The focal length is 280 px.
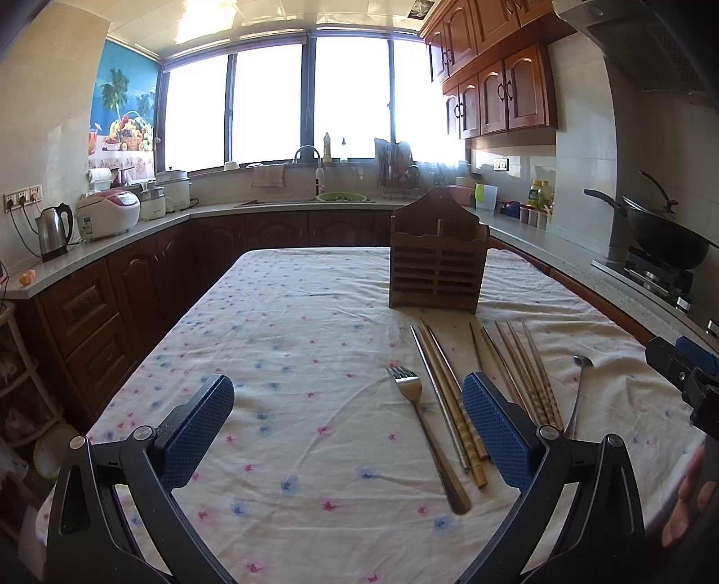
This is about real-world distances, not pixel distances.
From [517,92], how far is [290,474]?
5.049ft

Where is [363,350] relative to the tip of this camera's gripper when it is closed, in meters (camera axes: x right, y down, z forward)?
(0.021, 0.030, 0.190)

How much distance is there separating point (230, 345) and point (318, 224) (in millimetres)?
1221

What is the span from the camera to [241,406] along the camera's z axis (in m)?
0.23

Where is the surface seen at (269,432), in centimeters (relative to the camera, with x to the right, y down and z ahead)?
(-6.4, 11.5, 20.6)

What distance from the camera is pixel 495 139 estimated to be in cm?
132.5

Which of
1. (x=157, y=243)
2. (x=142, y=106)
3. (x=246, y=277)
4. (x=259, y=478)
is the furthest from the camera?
(x=142, y=106)

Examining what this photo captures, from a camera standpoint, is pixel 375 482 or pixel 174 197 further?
pixel 174 197

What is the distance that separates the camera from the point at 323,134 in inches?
74.59

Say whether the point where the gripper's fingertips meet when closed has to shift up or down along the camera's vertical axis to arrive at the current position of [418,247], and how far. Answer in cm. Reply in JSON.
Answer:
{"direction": "up", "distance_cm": 10.2}

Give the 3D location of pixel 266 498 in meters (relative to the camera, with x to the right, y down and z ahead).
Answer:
(-0.055, 0.141, 0.149)

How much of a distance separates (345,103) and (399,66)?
0.59m

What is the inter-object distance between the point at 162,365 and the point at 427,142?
228.0cm

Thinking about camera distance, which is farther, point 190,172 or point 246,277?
point 190,172

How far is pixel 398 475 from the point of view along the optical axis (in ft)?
0.56

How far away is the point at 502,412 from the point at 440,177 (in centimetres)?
194.7

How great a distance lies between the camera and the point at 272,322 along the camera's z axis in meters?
0.37

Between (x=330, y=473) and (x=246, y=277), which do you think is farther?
(x=246, y=277)

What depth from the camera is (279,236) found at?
1472 millimetres

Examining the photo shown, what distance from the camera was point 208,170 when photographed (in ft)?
6.23

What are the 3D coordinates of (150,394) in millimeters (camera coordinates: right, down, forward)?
(-207, 105, 226)

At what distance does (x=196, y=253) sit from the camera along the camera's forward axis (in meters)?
1.48

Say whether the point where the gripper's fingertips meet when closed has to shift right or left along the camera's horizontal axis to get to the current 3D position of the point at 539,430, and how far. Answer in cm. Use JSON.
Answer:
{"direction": "right", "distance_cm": 5.8}

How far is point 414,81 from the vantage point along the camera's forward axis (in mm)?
1727

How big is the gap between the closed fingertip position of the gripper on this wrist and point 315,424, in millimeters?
118

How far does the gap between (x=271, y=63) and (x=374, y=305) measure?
235.5 centimetres

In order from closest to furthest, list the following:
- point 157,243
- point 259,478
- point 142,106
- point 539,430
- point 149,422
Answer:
point 539,430
point 259,478
point 149,422
point 157,243
point 142,106
